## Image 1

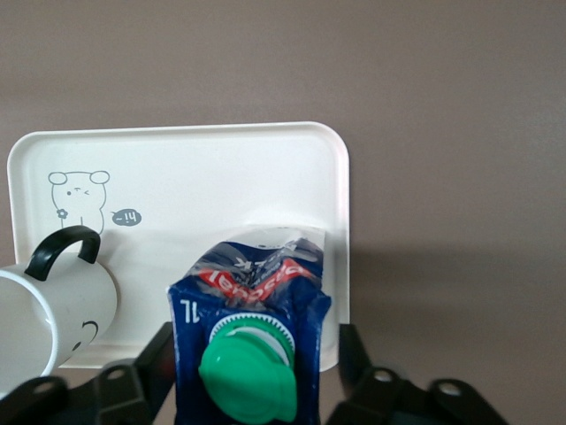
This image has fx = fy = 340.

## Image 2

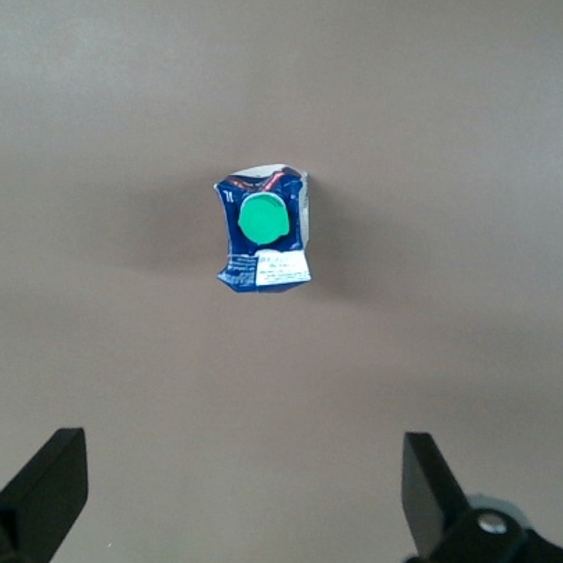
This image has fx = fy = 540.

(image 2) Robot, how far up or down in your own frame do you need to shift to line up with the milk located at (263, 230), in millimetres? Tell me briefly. That's 50 millimeters up, gripper frame.
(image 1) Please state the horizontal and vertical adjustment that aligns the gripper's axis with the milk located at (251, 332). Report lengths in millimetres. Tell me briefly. Move 1 millimeter left and 25 millimeters up to align with the milk located at (251, 332).
